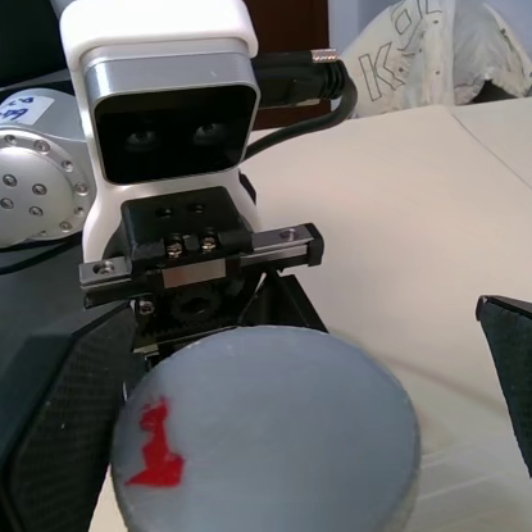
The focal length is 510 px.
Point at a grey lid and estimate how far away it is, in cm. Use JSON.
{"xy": [294, 433], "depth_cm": 7.3}
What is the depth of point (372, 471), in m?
0.07
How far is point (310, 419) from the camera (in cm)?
7.5
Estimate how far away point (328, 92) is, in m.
0.15
